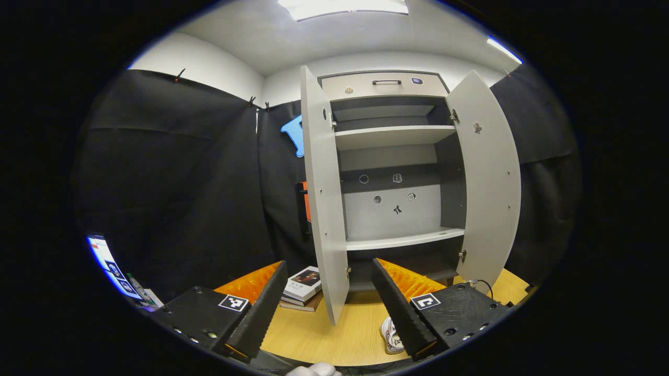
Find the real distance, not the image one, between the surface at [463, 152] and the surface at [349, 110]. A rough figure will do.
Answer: Approx. 0.48m.
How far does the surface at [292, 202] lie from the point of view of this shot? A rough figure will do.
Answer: Approx. 1.05m.
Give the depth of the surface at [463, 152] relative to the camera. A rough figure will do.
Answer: Approx. 0.44m.
